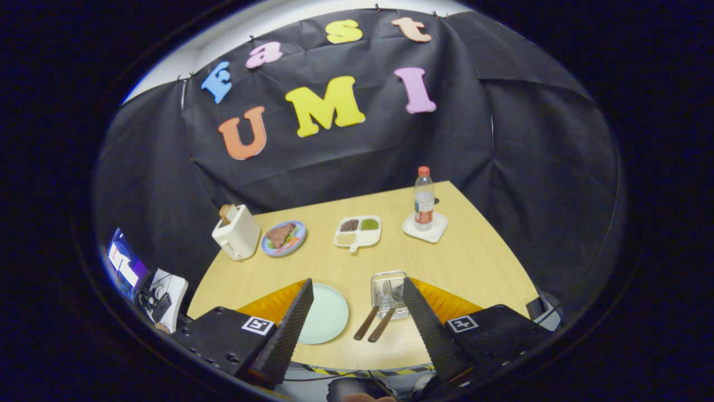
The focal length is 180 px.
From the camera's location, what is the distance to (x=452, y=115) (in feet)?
2.366

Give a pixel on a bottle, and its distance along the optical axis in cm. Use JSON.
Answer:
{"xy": [424, 200], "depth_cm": 48.7}

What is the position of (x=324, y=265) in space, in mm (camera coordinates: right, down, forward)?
(-111, 207, 501)

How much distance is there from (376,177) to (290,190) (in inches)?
18.93

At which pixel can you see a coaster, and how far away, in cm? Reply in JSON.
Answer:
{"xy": [434, 232], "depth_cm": 52.5}

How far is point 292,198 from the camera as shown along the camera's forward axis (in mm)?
963

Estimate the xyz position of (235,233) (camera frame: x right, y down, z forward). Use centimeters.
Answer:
(-44.6, 11.6, 51.1)

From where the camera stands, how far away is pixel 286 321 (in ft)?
0.240

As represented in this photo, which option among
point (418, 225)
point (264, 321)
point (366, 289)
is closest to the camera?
point (264, 321)

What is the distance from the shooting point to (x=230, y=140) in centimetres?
74.7

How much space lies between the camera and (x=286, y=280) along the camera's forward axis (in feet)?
1.513

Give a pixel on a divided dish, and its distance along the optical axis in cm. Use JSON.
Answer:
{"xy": [357, 230], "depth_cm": 60.4}

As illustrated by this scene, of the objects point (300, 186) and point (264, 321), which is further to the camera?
point (300, 186)

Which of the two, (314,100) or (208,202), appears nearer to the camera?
(314,100)

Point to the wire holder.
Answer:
(390,293)

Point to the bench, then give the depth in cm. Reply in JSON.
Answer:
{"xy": [473, 263], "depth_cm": 39.0}

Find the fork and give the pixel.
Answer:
(373, 312)

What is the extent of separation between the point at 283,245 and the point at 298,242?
0.072 metres

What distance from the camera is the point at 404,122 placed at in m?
0.776

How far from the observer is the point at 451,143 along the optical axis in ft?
2.669

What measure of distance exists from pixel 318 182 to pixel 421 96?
29.45 inches

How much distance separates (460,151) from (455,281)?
78.1 centimetres

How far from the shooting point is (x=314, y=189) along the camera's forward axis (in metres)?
0.950
